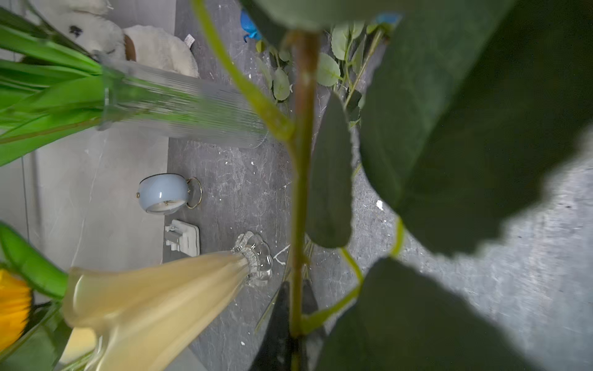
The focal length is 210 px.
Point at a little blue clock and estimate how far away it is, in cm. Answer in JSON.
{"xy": [163, 193], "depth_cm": 39.6}
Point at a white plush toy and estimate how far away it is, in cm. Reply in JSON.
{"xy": [153, 48], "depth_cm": 36.8}
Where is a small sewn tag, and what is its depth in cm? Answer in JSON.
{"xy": [190, 39], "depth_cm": 43.8}
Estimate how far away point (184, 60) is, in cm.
41.3
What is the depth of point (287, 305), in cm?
7.7
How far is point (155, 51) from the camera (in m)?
0.37
